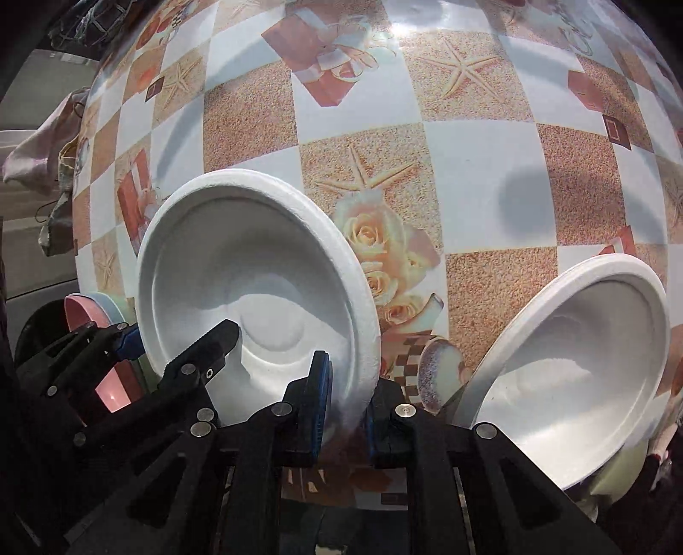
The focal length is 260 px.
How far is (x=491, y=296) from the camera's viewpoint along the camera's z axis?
111 millimetres

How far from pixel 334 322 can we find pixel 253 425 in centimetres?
6.3

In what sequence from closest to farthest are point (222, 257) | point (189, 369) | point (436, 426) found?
point (436, 426)
point (189, 369)
point (222, 257)

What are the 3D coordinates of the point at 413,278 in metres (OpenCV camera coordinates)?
(0.032, -0.006, 0.118)

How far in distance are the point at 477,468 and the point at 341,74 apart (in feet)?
0.561

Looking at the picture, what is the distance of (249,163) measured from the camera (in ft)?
0.402

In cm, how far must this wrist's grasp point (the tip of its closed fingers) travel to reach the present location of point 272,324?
4.3

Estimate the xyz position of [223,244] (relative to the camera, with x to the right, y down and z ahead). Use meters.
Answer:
(-0.060, -0.023, 0.120)

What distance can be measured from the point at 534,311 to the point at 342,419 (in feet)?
0.245

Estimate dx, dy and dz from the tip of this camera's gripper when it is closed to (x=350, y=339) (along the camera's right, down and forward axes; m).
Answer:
(0.002, -0.016, -0.016)

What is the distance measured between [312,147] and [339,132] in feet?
0.051

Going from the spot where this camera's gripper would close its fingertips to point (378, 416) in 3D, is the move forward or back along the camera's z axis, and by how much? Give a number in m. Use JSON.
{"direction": "back", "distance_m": 0.053}

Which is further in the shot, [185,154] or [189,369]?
[185,154]

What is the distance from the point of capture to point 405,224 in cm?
11.4

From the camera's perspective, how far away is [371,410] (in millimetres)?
80

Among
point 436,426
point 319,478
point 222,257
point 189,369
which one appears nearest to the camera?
point 436,426

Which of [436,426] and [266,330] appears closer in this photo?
[436,426]

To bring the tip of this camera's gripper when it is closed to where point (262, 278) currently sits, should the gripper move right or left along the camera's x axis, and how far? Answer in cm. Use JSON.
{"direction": "left", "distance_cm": 4.3}

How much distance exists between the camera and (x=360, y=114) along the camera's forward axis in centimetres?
10.6

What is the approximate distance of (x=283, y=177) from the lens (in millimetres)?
121

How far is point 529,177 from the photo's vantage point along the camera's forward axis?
9.4cm

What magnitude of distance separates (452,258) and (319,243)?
0.211 ft

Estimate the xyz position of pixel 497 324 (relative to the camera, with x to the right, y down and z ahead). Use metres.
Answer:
(0.075, 0.016, 0.113)

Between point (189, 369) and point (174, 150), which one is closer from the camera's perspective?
point (189, 369)

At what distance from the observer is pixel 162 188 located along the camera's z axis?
139 millimetres

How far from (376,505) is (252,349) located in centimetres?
15.5

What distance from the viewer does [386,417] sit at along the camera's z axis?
0.249 feet
